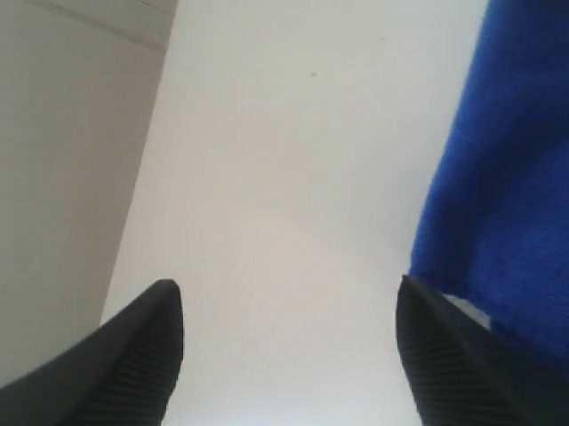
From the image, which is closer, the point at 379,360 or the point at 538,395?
the point at 538,395

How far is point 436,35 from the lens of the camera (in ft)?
0.580

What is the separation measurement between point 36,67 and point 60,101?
38 millimetres

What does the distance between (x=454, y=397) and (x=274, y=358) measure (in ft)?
0.481

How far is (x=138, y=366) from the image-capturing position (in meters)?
0.089

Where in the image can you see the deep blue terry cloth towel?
[507,177]

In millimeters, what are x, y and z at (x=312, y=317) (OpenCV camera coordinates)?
(14, 58, 203)

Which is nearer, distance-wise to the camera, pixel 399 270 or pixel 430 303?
pixel 430 303

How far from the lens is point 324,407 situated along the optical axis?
19.0 centimetres

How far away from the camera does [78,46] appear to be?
1.462 ft

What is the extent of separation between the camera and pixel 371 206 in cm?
18.6

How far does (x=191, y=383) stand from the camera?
0.276 m

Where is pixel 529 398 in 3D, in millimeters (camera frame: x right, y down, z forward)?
(36, 30, 65)

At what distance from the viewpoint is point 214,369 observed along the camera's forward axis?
259 millimetres

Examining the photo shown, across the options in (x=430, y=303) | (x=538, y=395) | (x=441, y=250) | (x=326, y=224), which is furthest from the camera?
(x=326, y=224)

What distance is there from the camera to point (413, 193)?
0.557 ft

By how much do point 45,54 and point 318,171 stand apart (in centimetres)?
35.5

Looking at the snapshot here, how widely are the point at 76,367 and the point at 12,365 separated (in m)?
0.527
